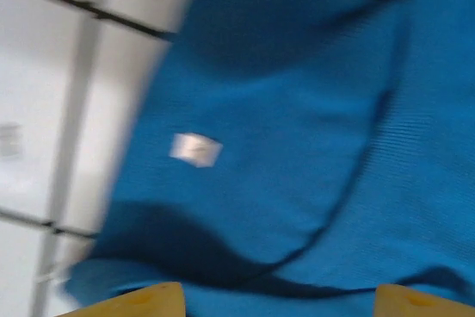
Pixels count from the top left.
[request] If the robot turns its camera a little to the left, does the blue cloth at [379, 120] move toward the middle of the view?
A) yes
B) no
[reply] B
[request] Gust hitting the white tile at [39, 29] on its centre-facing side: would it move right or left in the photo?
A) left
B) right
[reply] A
